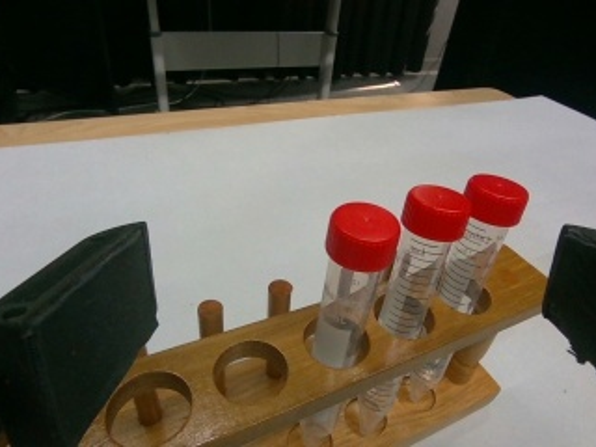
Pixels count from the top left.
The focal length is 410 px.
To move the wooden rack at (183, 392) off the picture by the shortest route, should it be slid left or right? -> left
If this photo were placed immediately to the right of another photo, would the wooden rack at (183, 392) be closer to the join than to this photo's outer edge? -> yes
